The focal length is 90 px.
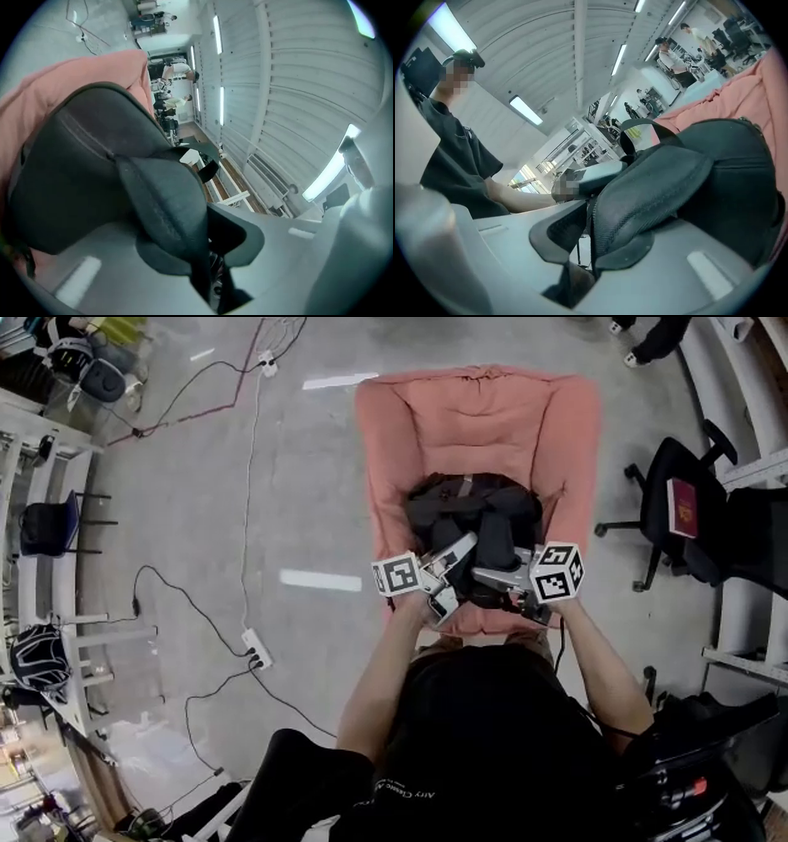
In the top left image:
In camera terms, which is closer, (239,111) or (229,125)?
(239,111)

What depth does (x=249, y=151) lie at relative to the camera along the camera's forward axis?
239.3 centimetres

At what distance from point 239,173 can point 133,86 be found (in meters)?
3.10

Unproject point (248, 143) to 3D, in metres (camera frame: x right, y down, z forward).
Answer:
(1.550, -0.424, 2.630)

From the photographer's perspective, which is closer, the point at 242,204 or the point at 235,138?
the point at 242,204

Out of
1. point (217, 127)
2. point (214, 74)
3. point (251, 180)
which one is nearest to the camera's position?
point (251, 180)

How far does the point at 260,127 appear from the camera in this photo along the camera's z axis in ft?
6.42

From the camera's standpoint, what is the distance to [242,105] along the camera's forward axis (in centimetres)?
235.5

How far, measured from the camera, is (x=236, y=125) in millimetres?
2964

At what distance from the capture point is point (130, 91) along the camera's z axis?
0.788 ft

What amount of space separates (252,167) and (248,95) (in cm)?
192.1

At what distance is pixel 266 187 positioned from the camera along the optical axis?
183.4 cm

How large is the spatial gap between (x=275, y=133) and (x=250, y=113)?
875 mm

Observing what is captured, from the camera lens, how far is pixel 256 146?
2.11 meters

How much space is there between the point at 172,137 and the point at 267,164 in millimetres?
3558

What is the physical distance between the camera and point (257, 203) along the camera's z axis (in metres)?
2.08

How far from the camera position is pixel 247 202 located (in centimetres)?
156.1

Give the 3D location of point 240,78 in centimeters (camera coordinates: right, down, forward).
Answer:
(121.3, -217.6, 201.5)

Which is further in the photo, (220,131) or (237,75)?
(220,131)

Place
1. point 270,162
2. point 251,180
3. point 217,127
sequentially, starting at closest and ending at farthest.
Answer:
point 270,162 < point 251,180 < point 217,127

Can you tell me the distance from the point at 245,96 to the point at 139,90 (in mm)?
2780

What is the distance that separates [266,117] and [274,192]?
1.68 m

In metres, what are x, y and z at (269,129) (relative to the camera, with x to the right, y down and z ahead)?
(1.651, -0.626, 1.768)
